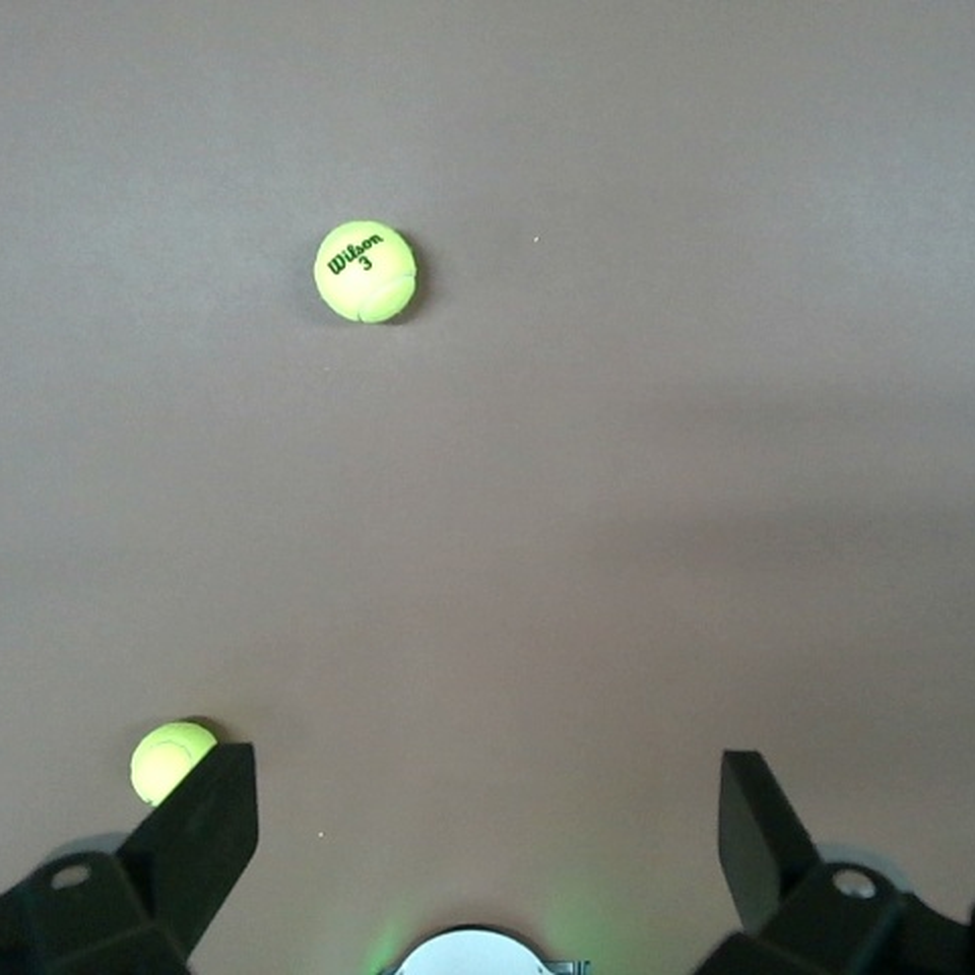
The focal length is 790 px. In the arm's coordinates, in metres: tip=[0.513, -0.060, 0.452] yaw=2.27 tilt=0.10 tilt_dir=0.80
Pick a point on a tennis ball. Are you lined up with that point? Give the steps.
Tennis ball: pixel (362, 269)
Spot straight below the gripper: (518, 465)
Gap right in the image ≈ -0.098 m
Gap up in the image ≈ 0.144 m
Image right, in the arm's axes = (cos(yaw), sin(yaw)) = (cos(2.27), sin(2.27)) = (-0.644, 0.765)
Image up, in the arm's axes = (-sin(yaw), cos(yaw)) = (-0.765, -0.644)
Move = gap right × image right + gap up × image up = -0.098 × (-0.644, 0.765) + 0.144 × (-0.765, -0.644) = (-0.047, -0.168) m
Goal = tip + move = (0.513, -0.060) + (-0.047, -0.168) = (0.466, -0.228) m
Distance to move = √((-0.047)² + (-0.168)²) = 0.174 m
Lined up (within 0.02 m)? 0.174 ≥ 0.02, so no
